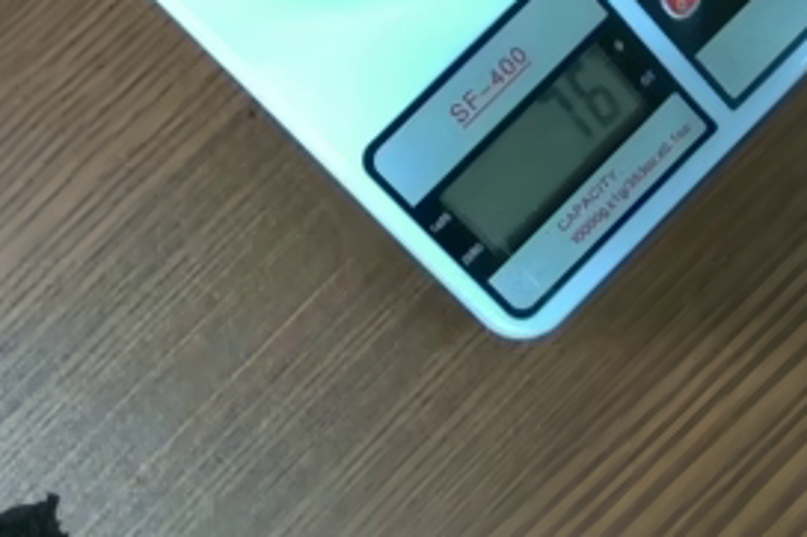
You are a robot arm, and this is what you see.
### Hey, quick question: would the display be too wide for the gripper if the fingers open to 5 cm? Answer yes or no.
No.

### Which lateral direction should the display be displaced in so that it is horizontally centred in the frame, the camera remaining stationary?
left

